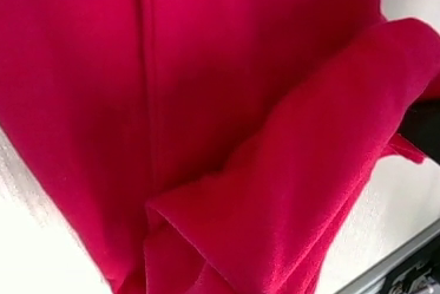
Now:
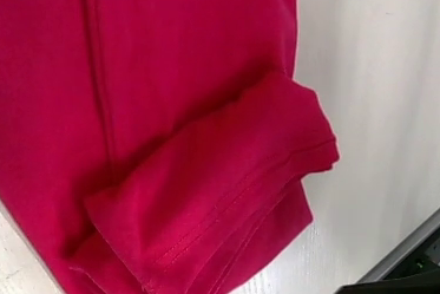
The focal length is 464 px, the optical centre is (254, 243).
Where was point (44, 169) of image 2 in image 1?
[48, 131]
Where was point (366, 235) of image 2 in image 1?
[406, 211]
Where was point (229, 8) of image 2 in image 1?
out of view
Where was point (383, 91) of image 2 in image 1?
out of view
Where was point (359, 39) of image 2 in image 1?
out of view
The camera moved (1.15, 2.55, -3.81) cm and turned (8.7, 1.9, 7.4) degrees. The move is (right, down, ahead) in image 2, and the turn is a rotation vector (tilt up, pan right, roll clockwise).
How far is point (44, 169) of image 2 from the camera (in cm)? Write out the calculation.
Match in image 1: (48, 131)
Lens distortion: small
Corrected for the turn = (48, 131) rotated by (-8.7, -1.9, -7.4) degrees = (26, 230)
Shift in y = 230 − 169 = 61 px
Pixels from centre = 230 − 243 = -13 px
Depth = (focal length × move down − pixels from centre × move ahead) ÷ shift = (464 × 2.55 − (-13) × (-3.81)) ÷ 61 = (1183.2 − 49.53) ÷ 61 = 1133.67 ÷ 61 = 18.6 cm
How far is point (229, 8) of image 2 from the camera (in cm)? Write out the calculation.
Match in image 1: out of view, so can't triangulate
Estimated depth ≈ 20.8 cm
